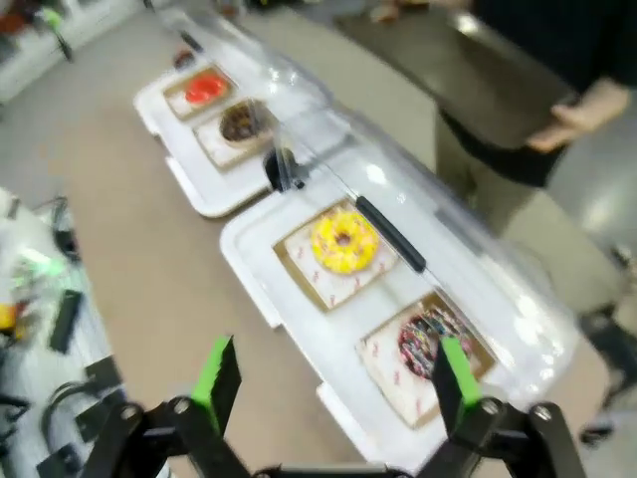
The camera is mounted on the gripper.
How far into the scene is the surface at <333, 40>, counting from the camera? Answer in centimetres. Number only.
223.8
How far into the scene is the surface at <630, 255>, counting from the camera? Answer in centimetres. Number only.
138.3
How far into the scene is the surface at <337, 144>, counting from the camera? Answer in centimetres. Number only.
38.9
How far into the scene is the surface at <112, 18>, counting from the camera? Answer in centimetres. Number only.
269.7
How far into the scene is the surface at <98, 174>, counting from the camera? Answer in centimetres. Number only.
66.6
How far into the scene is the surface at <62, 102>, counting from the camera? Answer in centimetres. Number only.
217.9
